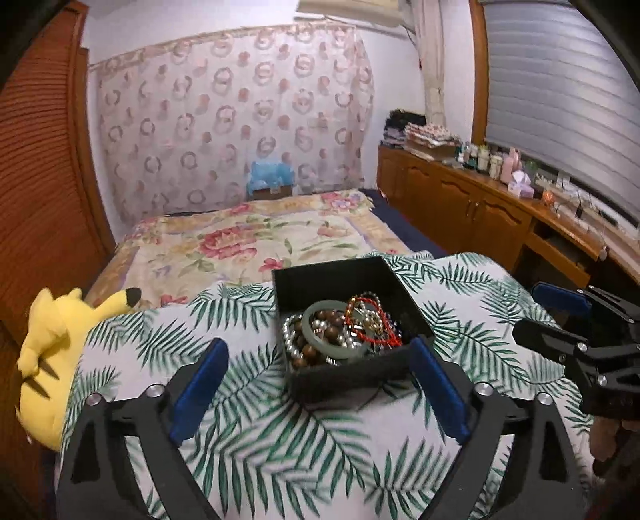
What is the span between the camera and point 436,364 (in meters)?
0.083

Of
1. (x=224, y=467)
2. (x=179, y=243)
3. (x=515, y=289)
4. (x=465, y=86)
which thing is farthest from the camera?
(x=465, y=86)

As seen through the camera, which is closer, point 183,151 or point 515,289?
point 515,289

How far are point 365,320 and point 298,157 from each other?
1.910 m

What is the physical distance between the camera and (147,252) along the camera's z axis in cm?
90.0

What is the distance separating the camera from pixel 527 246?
0.893m

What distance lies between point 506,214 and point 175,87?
2325 millimetres

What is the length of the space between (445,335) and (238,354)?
23.3 centimetres

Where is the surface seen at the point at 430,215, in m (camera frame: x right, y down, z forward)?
(0.780, -0.399, 1.588)

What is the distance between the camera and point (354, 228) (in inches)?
43.19

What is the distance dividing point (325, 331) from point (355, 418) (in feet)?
0.280

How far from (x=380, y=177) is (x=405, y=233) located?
1.266m

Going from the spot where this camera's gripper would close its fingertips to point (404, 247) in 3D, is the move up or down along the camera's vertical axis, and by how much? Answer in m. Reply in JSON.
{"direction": "up", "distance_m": 0.135}

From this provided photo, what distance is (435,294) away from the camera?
0.312 m

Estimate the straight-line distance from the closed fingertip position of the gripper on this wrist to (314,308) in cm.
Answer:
11.5

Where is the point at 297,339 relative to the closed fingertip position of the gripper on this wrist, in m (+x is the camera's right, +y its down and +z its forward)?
(-0.022, 0.032, 0.105)

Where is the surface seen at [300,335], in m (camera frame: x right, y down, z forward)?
(-0.019, 0.063, 0.241)

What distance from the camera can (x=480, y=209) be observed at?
44.94 inches

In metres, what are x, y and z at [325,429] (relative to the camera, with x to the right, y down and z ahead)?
(0.005, 0.133, 0.178)

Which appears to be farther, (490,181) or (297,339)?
(490,181)

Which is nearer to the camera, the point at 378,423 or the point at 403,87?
the point at 378,423

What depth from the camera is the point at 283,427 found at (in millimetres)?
179

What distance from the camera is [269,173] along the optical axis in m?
1.823

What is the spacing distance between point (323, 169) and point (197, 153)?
1.047m

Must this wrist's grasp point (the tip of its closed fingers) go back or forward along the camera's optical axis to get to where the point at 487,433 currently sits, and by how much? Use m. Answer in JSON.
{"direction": "back", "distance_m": 0.085}

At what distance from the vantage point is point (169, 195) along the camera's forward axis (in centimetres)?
167.1

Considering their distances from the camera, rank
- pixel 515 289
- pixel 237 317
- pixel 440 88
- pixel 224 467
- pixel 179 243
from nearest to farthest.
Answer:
pixel 224 467 < pixel 237 317 < pixel 515 289 < pixel 179 243 < pixel 440 88
